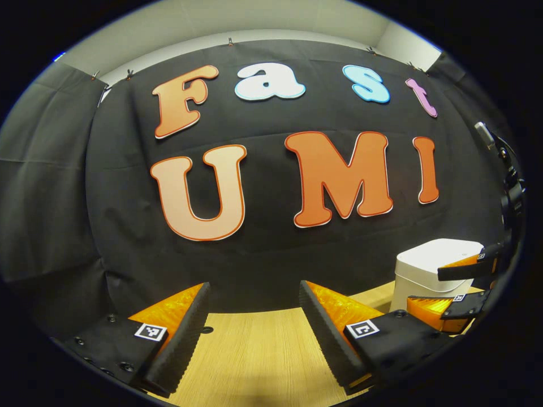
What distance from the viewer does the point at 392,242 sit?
0.508 metres

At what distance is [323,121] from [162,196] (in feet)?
1.928

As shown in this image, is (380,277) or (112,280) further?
(380,277)

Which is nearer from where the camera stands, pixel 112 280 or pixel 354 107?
pixel 112 280

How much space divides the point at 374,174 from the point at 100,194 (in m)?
0.898

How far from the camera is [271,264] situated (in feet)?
1.669

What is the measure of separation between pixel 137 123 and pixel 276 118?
548mm

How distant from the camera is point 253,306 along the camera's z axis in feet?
1.672

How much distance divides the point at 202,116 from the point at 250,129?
0.594ft

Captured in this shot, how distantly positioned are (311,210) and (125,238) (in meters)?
0.607

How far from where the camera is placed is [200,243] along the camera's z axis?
19.93 inches

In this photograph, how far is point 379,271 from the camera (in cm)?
52.4

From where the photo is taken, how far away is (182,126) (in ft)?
1.673

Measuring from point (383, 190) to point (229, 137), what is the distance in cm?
52.6

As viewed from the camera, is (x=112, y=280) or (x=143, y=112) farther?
(x=143, y=112)

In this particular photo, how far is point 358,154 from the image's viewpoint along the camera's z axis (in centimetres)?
51.4

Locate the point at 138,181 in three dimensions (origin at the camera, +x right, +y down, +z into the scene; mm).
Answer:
(-469, -92, 512)

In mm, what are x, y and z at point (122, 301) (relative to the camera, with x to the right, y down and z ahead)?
(-511, 393, 377)

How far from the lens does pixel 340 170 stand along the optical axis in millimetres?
513

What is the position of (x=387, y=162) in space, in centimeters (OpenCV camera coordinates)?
(40.2, -16.1, 51.9)

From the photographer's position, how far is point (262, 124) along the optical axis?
1.679 ft
